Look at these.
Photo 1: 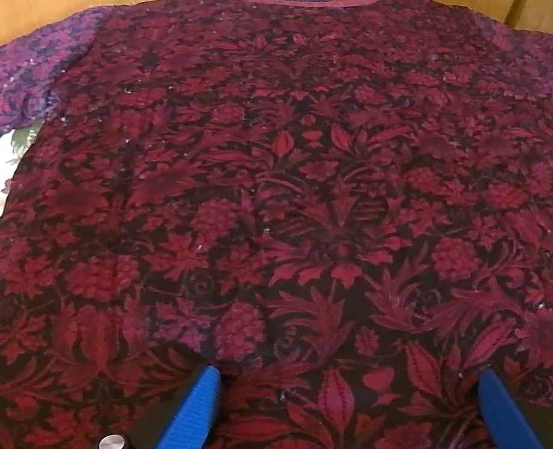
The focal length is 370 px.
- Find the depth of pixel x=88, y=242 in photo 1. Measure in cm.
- about 12.8 centimetres
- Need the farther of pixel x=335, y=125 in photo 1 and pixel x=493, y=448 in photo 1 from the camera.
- pixel x=335, y=125 in photo 1
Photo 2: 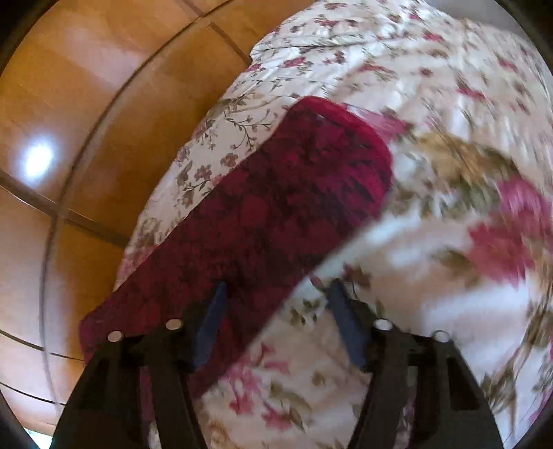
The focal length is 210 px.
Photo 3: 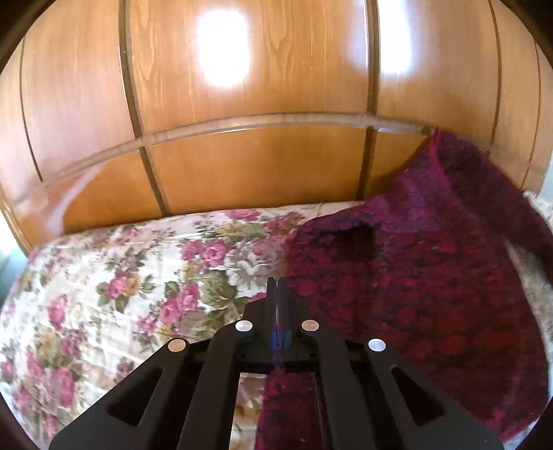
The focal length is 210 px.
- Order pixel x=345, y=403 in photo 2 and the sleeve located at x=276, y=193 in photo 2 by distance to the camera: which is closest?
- pixel x=345, y=403 in photo 2
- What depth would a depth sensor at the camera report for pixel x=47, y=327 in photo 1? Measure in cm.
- about 10.6 centimetres
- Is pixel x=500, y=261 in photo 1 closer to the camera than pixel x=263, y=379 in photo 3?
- yep
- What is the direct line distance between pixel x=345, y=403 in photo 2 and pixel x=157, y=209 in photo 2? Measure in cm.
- about 24.7 centimetres
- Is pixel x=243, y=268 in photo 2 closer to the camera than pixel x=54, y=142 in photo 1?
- yep
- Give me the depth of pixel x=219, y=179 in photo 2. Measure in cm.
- about 16.6 centimetres
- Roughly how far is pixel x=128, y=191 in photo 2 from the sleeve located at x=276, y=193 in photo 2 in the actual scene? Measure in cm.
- about 27.8 centimetres
